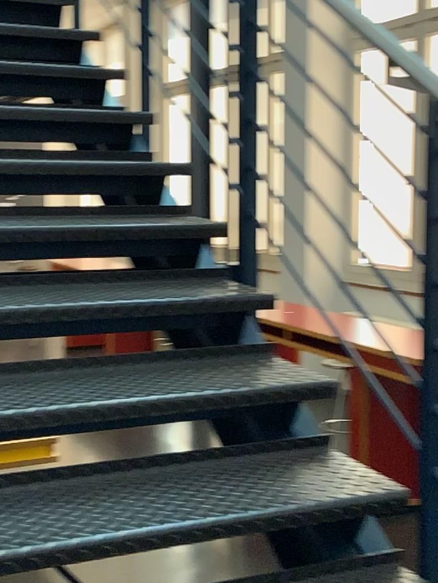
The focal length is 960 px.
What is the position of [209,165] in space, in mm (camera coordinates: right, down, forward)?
(-27, -393, 2984)

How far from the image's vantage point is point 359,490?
2053 millimetres

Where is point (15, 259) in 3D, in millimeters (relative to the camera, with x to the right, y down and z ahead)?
(-519, -81, 2459)

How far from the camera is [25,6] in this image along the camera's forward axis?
4.06 metres

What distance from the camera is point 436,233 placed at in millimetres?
1969

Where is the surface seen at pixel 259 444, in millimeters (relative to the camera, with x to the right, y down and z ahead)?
(95, 358, 2253)

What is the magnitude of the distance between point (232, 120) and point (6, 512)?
1548 millimetres

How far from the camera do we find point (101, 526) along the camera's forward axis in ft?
5.80

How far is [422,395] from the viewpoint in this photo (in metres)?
2.03

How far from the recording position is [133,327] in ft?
7.73

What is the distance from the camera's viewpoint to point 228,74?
9.70 feet

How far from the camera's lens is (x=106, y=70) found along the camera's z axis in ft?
12.6

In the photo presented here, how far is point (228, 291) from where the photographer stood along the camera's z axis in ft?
8.10
